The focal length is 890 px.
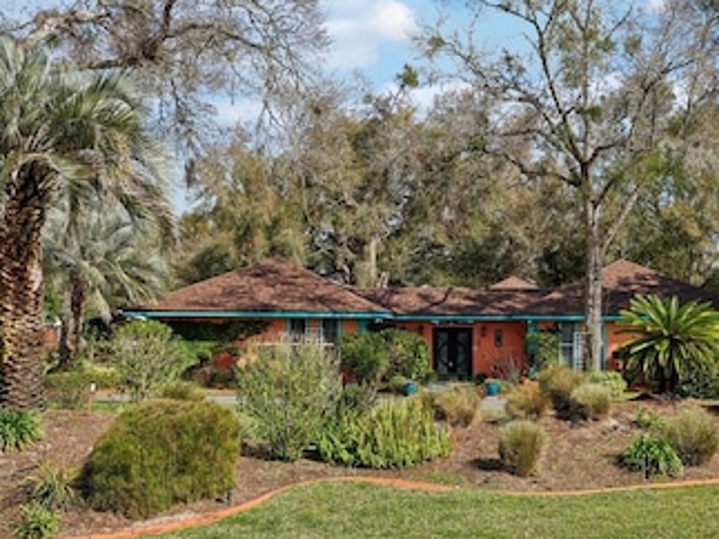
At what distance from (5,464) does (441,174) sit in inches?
870

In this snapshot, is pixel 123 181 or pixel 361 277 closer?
pixel 123 181

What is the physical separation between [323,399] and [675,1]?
20950 mm

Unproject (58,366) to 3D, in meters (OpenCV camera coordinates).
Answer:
(-9.39, 3.06, 28.29)

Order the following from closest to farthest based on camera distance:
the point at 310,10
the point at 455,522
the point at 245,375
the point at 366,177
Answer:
the point at 455,522
the point at 245,375
the point at 310,10
the point at 366,177

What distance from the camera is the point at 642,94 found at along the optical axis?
89.7 feet

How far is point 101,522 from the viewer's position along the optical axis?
860 cm

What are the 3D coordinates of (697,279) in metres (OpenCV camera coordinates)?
(16.52, 0.48, 42.51)

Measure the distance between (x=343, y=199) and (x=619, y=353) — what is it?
99.9 feet

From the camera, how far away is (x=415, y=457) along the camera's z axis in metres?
11.3

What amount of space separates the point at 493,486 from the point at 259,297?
20920mm

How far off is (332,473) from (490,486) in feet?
6.32

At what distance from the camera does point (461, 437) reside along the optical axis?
12384 mm

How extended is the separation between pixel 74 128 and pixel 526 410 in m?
7.26

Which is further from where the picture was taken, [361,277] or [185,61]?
[361,277]

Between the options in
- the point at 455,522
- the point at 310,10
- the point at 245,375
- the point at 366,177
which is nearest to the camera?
the point at 455,522

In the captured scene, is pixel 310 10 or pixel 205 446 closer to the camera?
pixel 205 446

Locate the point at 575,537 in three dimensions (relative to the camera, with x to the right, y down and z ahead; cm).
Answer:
(191, 237, 762)

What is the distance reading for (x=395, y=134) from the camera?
1612 inches

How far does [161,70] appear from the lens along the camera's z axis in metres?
21.7

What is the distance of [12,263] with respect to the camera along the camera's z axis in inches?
464

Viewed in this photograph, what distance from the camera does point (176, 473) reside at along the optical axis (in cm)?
906

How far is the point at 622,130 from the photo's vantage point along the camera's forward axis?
28.2 meters
